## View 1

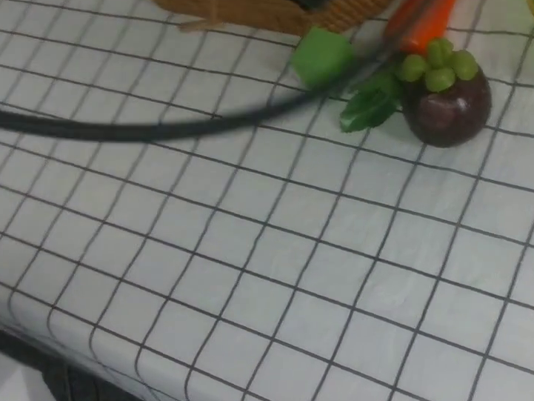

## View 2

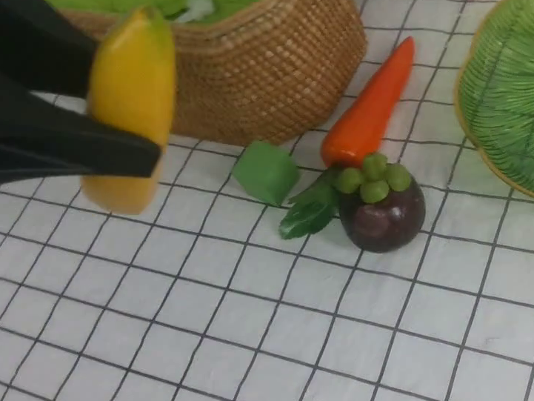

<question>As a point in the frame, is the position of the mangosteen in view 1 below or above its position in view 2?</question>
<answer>above</answer>
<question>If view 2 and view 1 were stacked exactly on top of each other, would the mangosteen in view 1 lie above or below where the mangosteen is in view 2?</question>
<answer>above</answer>
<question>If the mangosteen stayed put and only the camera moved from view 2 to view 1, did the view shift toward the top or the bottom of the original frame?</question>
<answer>the bottom</answer>
